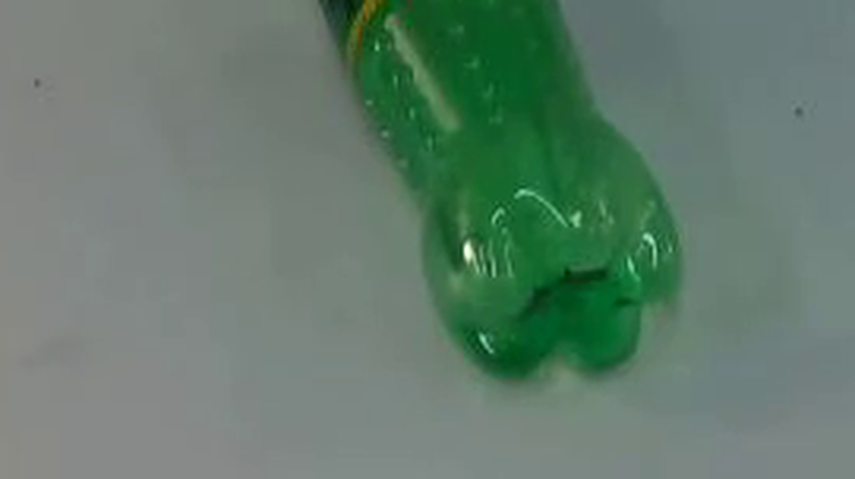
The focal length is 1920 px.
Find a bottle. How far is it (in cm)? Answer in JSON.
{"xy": [547, 215], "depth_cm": 44.9}
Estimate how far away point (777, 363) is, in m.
0.470
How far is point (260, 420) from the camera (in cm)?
46.9
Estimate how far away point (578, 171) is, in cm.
45.7
